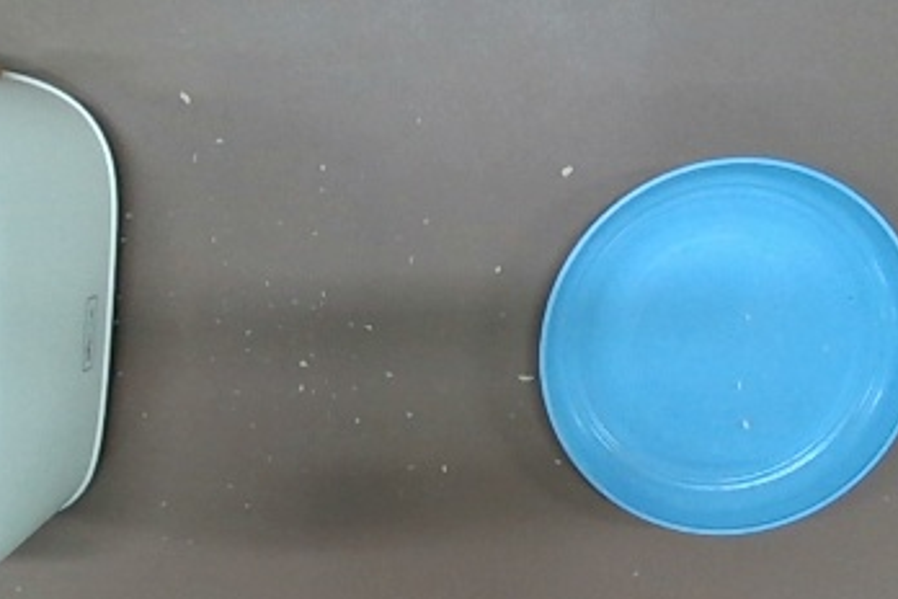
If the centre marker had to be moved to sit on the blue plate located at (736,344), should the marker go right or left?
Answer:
right
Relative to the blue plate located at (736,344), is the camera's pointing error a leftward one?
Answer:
yes
